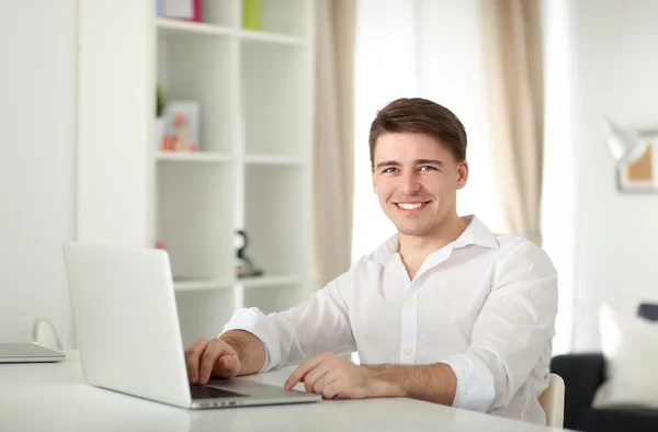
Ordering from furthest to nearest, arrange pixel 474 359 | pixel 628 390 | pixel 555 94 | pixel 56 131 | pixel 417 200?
pixel 555 94, pixel 628 390, pixel 56 131, pixel 417 200, pixel 474 359

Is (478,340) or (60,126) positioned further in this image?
(60,126)

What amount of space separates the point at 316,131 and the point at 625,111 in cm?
217

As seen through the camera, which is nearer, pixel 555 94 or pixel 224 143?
pixel 224 143

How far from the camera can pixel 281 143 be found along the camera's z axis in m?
4.52

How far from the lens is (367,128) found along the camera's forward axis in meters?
5.21

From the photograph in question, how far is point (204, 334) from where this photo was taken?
433 cm

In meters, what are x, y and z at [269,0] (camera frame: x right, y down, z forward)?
(-0.27, -0.96, 4.57)

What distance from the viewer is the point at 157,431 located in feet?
5.04

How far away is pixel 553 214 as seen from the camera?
611cm

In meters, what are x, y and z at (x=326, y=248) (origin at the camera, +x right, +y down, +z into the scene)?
(-0.01, 0.16, 5.00)

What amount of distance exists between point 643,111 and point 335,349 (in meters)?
3.96

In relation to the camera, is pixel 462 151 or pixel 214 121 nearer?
pixel 462 151

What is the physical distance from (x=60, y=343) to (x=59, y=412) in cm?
243

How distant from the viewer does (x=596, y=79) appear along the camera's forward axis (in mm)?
6203

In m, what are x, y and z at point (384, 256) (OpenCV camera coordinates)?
(0.14, 0.10, 2.63)

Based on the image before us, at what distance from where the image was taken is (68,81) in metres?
4.10

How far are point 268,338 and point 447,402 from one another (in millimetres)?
502

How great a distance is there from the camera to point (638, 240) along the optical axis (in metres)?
6.04

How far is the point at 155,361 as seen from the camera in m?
1.76

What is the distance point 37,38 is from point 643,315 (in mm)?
3335

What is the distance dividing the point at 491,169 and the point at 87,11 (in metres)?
2.60

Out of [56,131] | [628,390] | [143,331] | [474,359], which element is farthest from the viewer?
[628,390]
